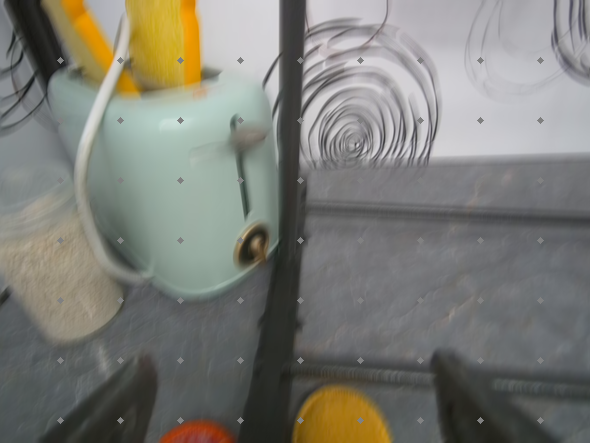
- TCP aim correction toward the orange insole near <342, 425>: right: 1.2in, down: 4.5in
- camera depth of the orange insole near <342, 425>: 7.3in
